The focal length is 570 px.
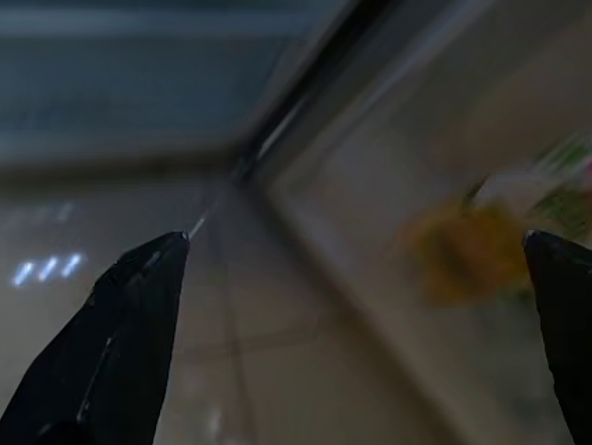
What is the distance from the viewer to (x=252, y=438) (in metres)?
0.653

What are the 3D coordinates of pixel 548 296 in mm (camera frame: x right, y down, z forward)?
(45, 13, 99)

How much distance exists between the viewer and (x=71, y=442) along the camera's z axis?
0.069 m

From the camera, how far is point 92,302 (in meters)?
0.084

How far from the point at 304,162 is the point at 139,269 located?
585 mm

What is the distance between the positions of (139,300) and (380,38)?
0.432 m

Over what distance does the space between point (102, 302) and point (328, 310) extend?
2.209ft

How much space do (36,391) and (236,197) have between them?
684 mm

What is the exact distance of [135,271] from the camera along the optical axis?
9.1cm

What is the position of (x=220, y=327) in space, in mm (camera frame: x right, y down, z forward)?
(-87, 122, 681)

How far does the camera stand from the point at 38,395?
7.0 centimetres

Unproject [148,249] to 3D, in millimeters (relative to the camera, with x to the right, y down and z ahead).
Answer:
(-26, 5, 101)

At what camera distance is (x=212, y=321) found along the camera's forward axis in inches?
26.76

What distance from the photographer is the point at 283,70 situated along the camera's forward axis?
2.101 feet

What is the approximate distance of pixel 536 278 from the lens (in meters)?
0.105

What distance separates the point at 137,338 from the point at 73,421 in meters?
0.019

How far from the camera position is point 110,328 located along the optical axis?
0.078 metres
